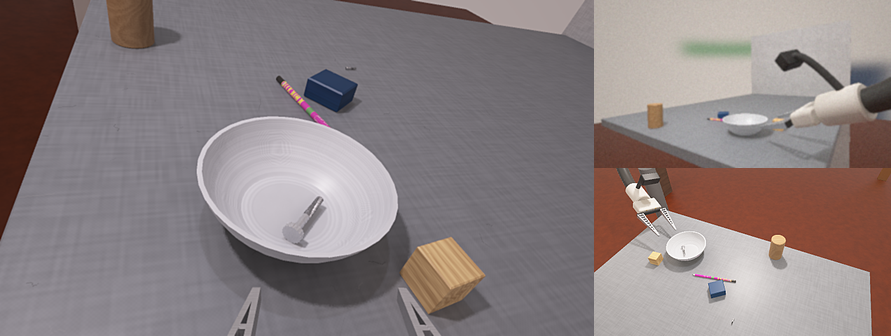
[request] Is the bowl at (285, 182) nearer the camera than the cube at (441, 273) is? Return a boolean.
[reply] false
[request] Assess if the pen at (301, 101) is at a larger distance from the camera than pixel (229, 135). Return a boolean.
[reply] true
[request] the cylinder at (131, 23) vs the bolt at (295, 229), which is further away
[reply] the cylinder
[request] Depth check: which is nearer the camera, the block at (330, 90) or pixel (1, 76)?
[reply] the block at (330, 90)
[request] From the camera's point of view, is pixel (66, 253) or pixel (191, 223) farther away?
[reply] pixel (191, 223)
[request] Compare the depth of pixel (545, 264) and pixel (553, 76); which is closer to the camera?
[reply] pixel (545, 264)
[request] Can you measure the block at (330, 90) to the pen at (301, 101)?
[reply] 3.4 cm
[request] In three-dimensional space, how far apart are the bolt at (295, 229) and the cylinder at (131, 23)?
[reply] 31.5 cm
